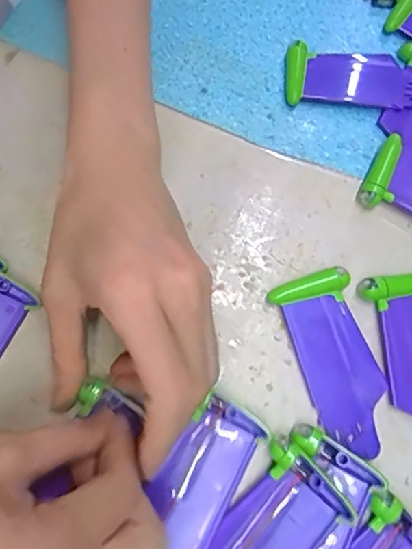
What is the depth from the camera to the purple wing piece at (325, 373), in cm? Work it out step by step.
Edges: (305, 276), (369, 460)
True span across the view ≈ 9.9 cm
Span in pixels = √((369 − 305)² + (460 − 276)²) = 195 px
Focal length ≈ 460 px
Distance from the camera = focal length × true span ÷ span in pixels = 460 × 9.9 ÷ 195 = 23.4 cm
